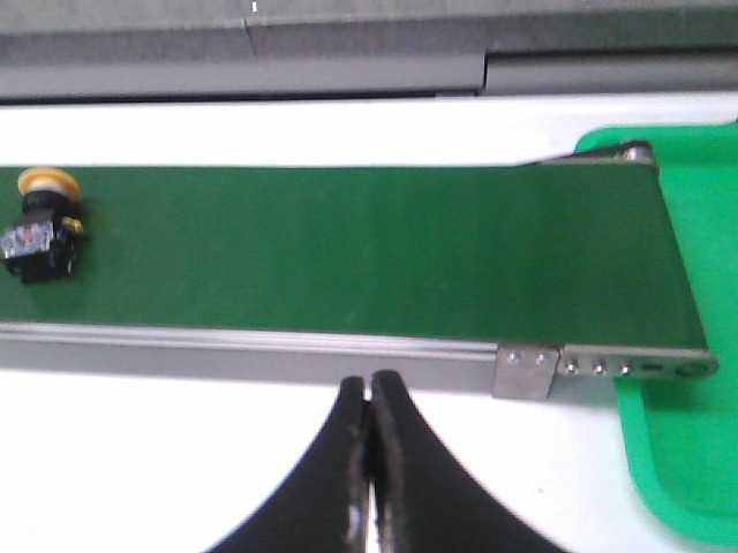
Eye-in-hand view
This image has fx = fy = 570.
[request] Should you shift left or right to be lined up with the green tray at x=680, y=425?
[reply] right
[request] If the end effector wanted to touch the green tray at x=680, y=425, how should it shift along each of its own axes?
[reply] 18.6 cm to the right, then 14.3 cm down, then 19.4 cm forward
